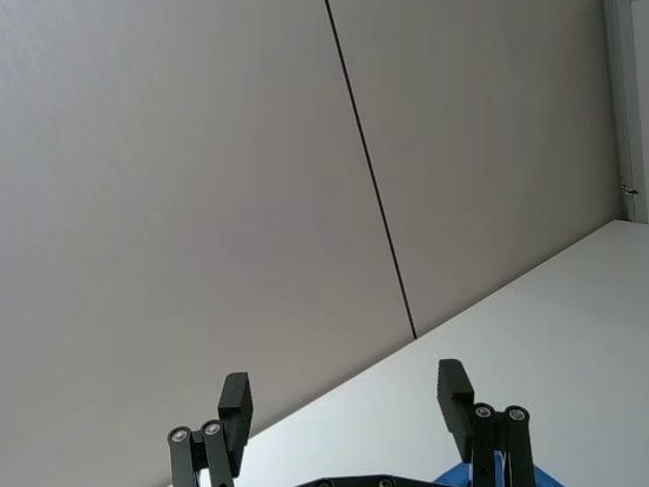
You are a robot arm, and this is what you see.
| measured distance the surface at column 329, row 181 to the surface at column 4, row 357 (inches) | 13.9 |
| measured distance the surface at column 357, row 474 to the surface at column 18, row 467 (inches) | 12.2 |
| measured distance the surface at column 281, row 224 to the surface at column 495, row 53 (inches) | 14.1 |
